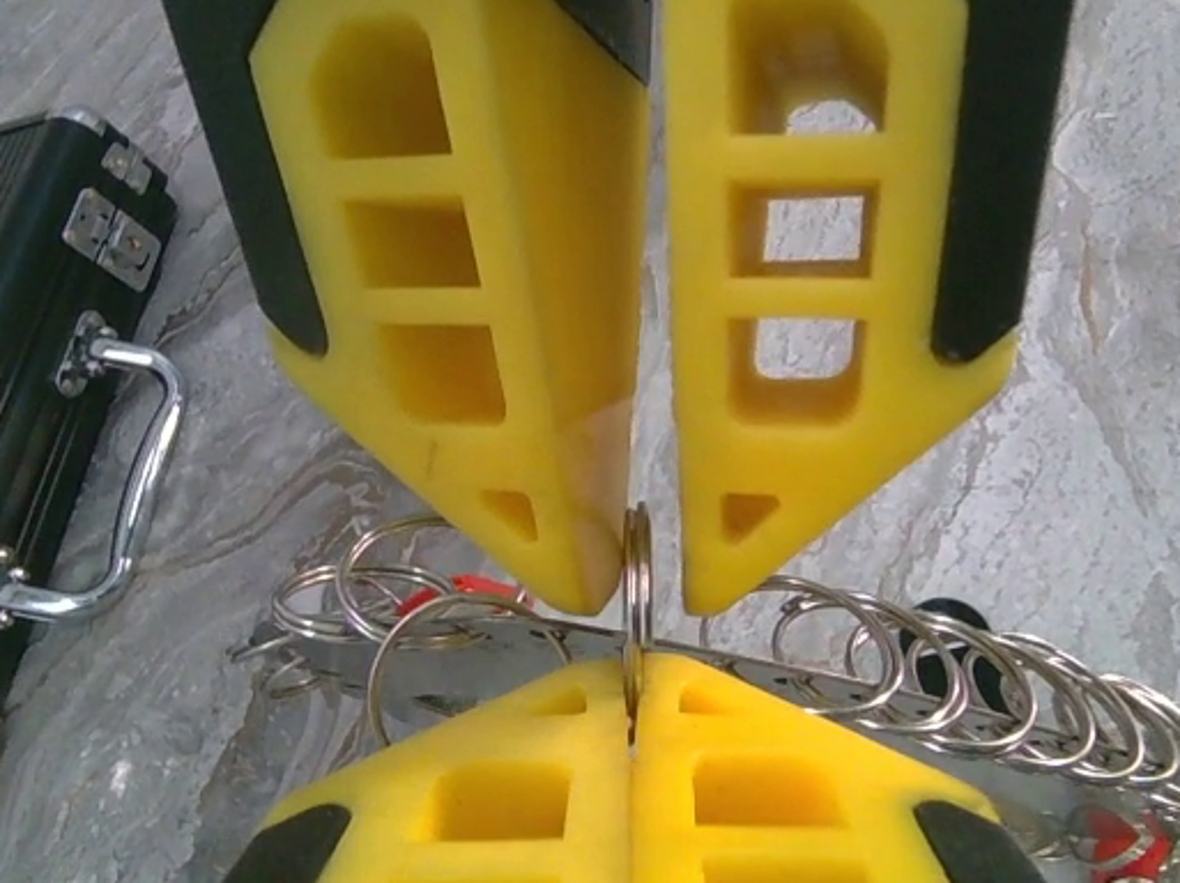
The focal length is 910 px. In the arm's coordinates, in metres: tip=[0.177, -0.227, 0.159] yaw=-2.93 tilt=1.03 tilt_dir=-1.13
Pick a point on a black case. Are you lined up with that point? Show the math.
Black case: at (17, 228)
Spot straight below the gripper: (853, 823)
Offset right in the image ≈ -0.269 m
Offset up in the image ≈ 0.201 m
Image right, in the arm's axes = (cos(yaw), sin(yaw)) = (cos(-2.93), sin(-2.93)) = (-0.978, -0.210)
Image up, in the arm's axes = (-sin(yaw), cos(yaw)) = (0.210, -0.978)
Move = offset right × image right + offset up × image up = -0.269 × (-0.978, -0.210) + 0.201 × (0.210, -0.978) = (0.305, -0.140) m
Target = tip + move = (0.177, -0.227) + (0.305, -0.140) = (0.482, -0.367) m
Length of the move = √(0.305² + (-0.140)²) = 0.336 m
Lined up (within 0.02 m)? 0.336 ≥ 0.02, so no
